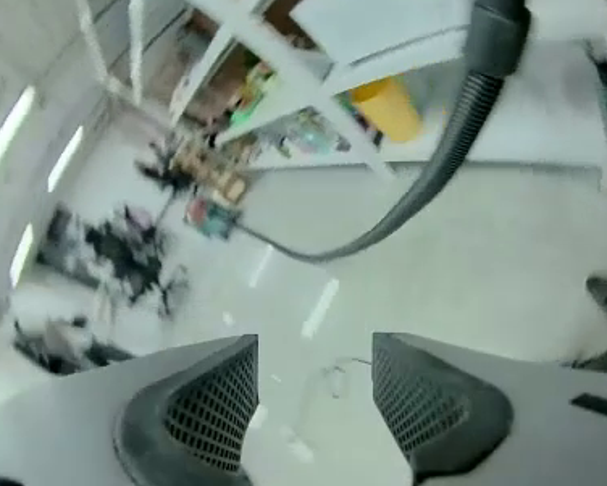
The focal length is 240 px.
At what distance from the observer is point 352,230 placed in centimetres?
127.5

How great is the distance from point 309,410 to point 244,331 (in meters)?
0.710

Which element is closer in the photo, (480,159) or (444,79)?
(480,159)

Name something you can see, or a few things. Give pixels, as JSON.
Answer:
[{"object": "hose", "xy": [475, 79]}]

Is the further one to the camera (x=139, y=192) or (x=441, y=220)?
(x=139, y=192)

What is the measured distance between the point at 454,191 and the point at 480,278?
403 mm

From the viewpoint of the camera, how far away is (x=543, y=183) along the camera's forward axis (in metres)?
0.659

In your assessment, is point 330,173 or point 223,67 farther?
point 223,67

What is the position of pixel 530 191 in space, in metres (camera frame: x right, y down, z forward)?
(0.846, -0.174, 0.693)

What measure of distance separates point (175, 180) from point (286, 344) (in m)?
3.608

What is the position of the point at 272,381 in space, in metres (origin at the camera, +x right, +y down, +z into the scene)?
(-0.165, 0.719, 1.191)

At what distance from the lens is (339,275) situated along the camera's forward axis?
3.956ft

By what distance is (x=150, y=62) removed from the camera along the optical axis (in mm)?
1453

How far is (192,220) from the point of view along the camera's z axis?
2218mm

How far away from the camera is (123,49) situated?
5.418 feet

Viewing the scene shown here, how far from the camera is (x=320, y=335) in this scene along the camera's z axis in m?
1.129

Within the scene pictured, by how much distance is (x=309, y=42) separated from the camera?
4.151 feet

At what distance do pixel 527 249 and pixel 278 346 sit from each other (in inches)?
47.44
